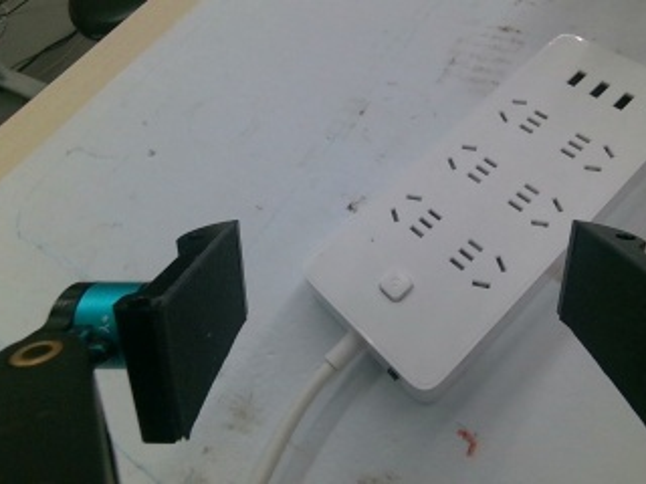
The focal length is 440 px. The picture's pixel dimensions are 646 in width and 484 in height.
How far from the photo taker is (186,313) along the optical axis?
0.264 feet

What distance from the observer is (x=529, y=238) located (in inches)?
7.62

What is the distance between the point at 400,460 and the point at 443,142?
0.158 m

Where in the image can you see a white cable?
(293, 418)

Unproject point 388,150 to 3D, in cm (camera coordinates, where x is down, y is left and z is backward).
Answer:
(-5.8, -4.2, -27.3)

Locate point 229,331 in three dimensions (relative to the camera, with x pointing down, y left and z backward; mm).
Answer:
(20, 21, -101)

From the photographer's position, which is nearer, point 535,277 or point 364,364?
point 535,277

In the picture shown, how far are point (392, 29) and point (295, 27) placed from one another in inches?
3.13

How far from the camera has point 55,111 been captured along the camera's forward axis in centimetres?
38.4

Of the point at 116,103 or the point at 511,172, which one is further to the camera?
the point at 116,103

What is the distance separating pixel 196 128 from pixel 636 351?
303 millimetres

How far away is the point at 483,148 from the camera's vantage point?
0.223 m

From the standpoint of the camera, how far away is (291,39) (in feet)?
1.141

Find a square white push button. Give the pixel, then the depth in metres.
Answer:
(396,285), 0.195 metres

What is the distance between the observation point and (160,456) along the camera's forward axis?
0.215m

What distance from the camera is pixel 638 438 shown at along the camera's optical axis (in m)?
0.171

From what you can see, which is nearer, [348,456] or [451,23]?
[348,456]

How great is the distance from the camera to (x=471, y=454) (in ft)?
0.601

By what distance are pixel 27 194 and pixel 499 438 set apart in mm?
338
